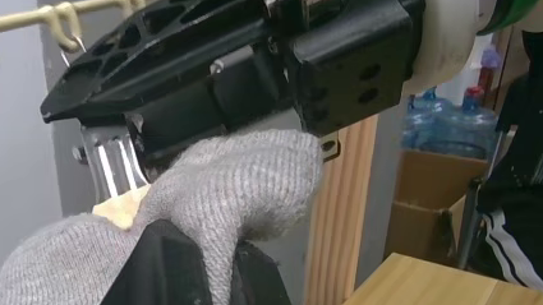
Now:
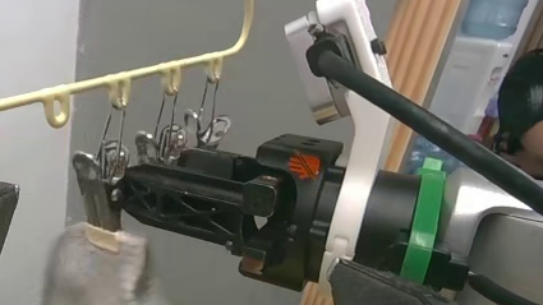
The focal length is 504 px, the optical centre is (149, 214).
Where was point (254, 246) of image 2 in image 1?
moved
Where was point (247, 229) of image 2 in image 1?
moved
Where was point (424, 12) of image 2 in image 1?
out of view
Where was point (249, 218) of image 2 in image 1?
moved
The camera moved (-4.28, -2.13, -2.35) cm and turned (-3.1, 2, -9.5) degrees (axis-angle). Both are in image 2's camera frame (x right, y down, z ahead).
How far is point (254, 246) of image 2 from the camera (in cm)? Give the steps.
In image 1: it moved, so can't triangulate
Estimated depth ≈ 18.7 cm
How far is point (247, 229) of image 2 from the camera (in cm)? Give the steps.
In image 1: it moved, so can't triangulate
Estimated depth ≈ 18.7 cm
